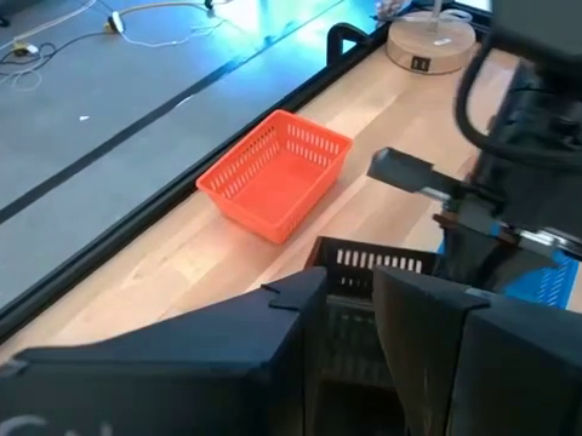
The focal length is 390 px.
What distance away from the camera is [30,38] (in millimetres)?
2522

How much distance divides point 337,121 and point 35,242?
145.5 cm

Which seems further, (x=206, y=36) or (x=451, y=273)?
(x=206, y=36)

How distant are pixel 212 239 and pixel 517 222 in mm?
321

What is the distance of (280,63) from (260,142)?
1.924 m

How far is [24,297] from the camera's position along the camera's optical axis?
0.404m

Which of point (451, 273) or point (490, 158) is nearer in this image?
point (490, 158)

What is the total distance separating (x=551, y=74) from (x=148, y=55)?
249.9 cm

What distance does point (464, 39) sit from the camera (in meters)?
0.622

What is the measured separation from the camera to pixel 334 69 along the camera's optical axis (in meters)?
0.627

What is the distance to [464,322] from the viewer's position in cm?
6.0

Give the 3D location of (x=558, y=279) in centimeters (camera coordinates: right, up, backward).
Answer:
(25.4, -5.8, -35.7)

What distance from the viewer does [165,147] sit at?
1.847 metres

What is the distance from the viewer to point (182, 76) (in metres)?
2.189

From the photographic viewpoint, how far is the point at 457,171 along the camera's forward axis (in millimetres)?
496

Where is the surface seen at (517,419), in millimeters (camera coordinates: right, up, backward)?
(27, -25, -46)

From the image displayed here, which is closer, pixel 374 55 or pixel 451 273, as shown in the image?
pixel 451 273

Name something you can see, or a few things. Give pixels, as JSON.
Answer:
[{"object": "black basket", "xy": [363, 262]}]
